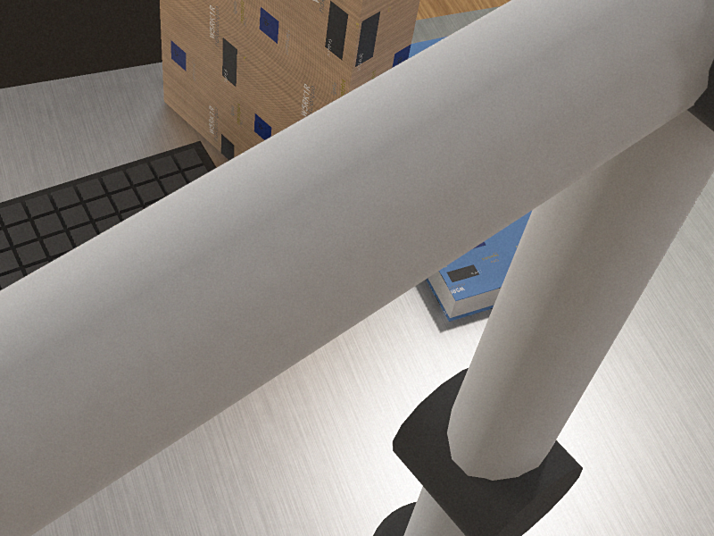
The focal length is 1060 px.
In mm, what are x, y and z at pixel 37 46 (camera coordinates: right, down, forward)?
(-384, -266, 1273)

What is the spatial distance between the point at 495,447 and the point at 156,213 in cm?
26.1

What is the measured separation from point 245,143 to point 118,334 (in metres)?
0.587

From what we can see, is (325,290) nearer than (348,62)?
Yes

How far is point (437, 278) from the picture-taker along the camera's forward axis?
756mm

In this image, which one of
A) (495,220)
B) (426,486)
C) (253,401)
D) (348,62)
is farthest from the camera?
(253,401)

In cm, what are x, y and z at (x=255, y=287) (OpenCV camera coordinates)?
(-2.1, 0.4, 21.7)

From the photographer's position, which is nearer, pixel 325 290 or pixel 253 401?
pixel 325 290

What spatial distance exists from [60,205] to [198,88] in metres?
0.136

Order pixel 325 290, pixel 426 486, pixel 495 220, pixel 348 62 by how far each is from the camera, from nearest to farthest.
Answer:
pixel 325 290, pixel 495 220, pixel 426 486, pixel 348 62

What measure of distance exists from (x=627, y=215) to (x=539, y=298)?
57 mm

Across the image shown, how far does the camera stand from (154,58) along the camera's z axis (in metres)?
1.354

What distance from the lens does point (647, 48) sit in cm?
25.0

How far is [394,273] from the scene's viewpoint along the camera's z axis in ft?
0.769

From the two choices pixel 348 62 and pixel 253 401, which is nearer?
pixel 348 62

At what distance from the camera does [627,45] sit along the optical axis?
0.248 m

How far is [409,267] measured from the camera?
0.237 meters

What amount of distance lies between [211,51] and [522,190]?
54.2 cm

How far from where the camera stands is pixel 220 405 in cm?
22.7

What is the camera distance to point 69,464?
0.208 m

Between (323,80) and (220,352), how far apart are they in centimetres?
47.1

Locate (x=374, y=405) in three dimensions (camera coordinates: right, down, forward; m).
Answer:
(0.012, 0.091, 0.706)

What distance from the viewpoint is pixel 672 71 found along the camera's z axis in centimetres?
25.5
